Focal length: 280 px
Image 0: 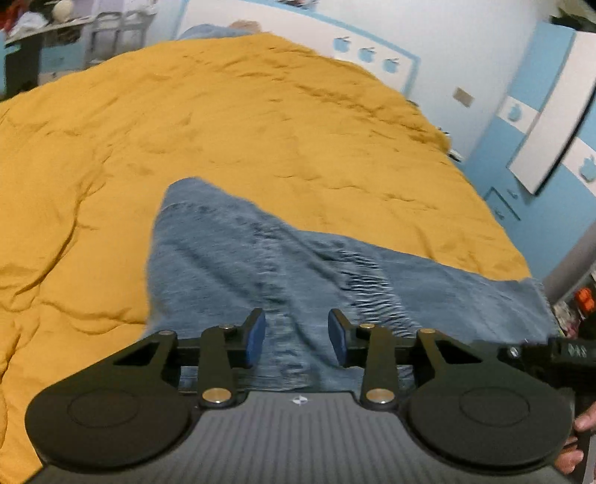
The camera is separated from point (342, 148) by 0.641 m.
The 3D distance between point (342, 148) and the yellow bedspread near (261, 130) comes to 0.200 m.
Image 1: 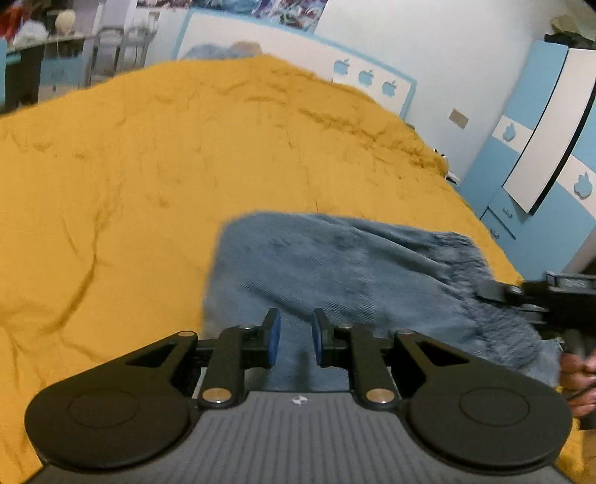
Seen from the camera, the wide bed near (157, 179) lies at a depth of 0.410 m.
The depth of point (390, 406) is 0.056 m.
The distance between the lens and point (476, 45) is 1.261 m.
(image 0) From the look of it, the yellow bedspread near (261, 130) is 0.581 m from the camera.
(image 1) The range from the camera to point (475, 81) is 1.439 m.
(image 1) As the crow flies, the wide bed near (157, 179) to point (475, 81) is 2.144 m.
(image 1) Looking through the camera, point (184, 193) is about 0.410 m away.
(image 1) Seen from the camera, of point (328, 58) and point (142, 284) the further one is point (328, 58).
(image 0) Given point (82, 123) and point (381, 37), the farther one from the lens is point (381, 37).
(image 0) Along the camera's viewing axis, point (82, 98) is 0.426 m out.
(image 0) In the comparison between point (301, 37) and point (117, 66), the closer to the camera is point (117, 66).
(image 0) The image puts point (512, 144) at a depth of 1.386 m.
